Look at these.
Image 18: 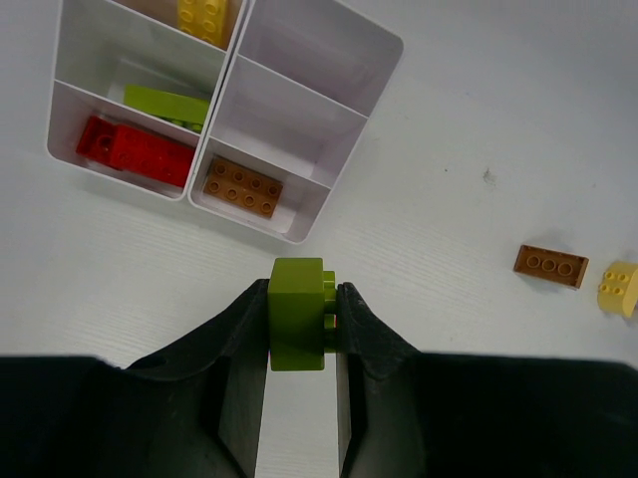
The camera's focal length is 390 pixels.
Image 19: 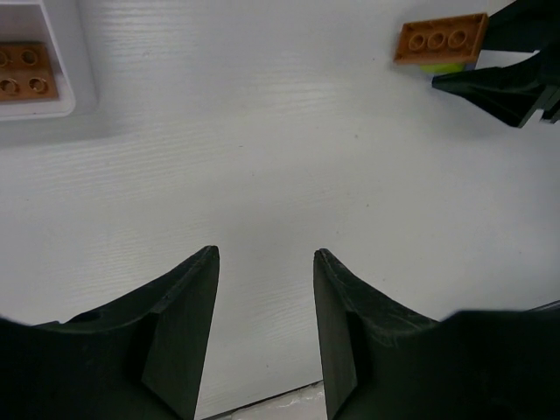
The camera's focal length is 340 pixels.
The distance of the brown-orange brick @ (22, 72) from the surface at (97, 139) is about 5.8 cm.
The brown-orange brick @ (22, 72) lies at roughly 21.2 cm from the camera.
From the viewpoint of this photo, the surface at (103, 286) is 28.0 cm away.
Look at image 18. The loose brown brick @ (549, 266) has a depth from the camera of 40.0 cm.
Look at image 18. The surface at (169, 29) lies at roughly 22.7 cm from the camera.
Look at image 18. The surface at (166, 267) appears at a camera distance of 34.5 cm.
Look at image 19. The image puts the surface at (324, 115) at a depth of 29.3 cm.
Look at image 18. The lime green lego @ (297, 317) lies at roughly 13.0 cm from the camera.
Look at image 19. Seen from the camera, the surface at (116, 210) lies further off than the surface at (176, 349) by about 17.6 cm.
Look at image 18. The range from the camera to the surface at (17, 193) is 31.4 cm.
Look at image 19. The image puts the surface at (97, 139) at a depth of 24.9 cm.
